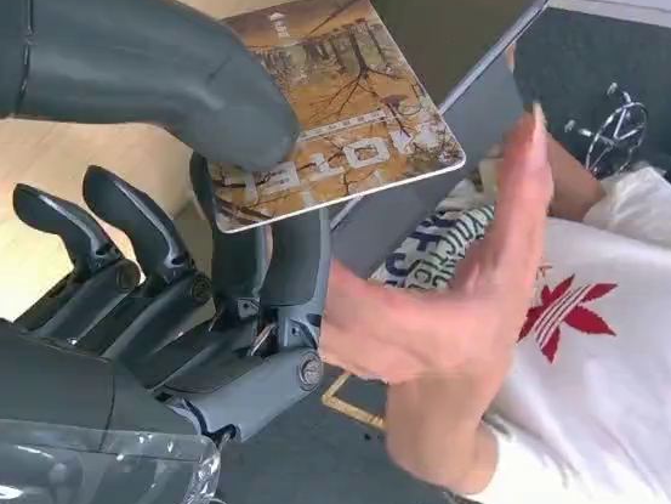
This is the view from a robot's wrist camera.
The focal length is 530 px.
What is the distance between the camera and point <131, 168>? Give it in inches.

16.7

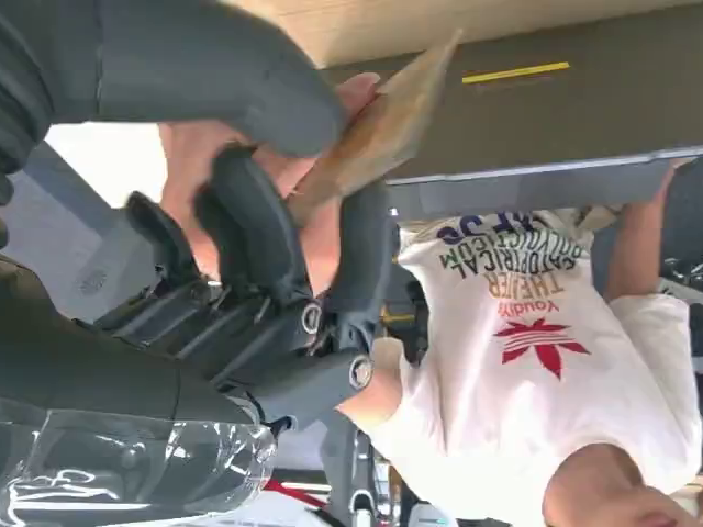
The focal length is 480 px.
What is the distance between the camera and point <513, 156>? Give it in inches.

10.7

